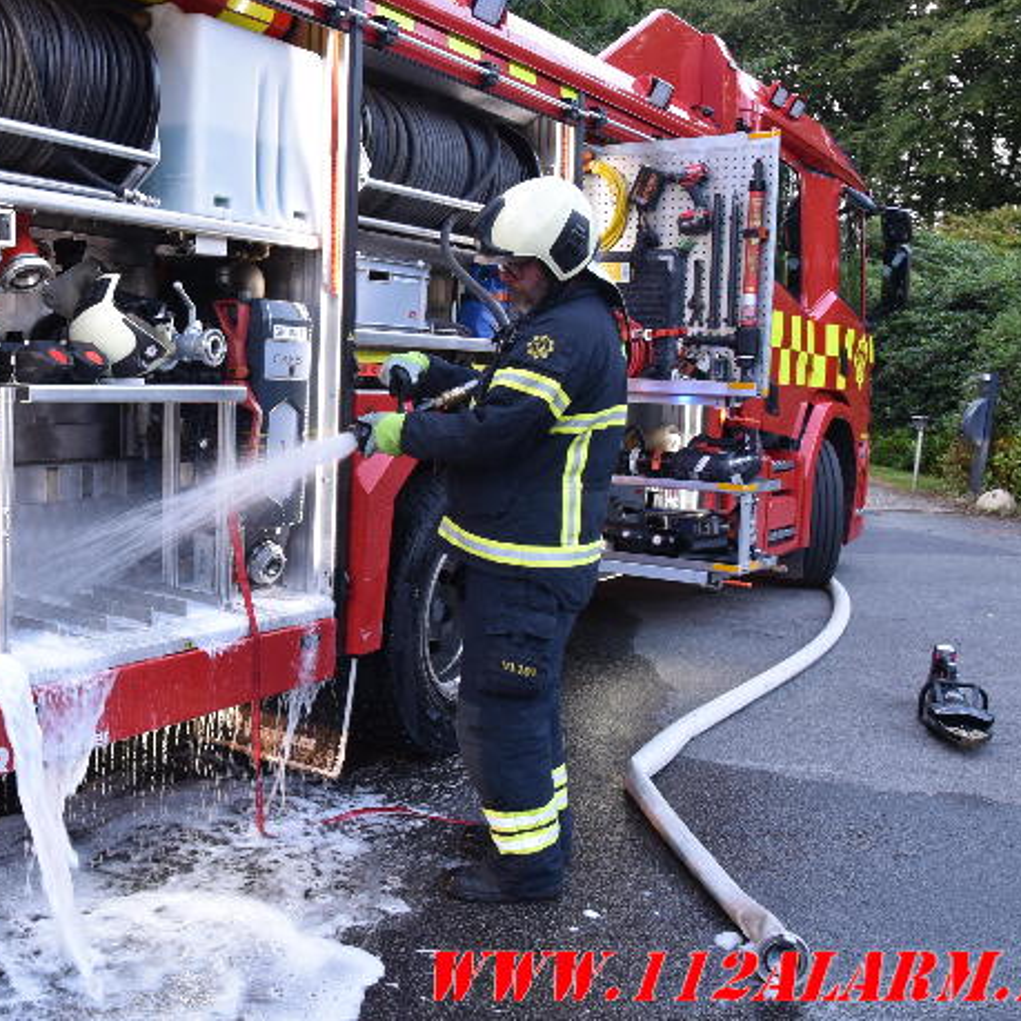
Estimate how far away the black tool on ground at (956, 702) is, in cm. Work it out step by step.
Endpoints: (931, 650), (991, 736)
Real size ≈ 38.9 cm
Size in the image = √((991 - 931)² + (736 - 650)²) = 105 px
Focal length ≈ 1300 px
Depth = focal length × real size / size in the image = 1300 × 38.9 / 105 = 481.6 cm
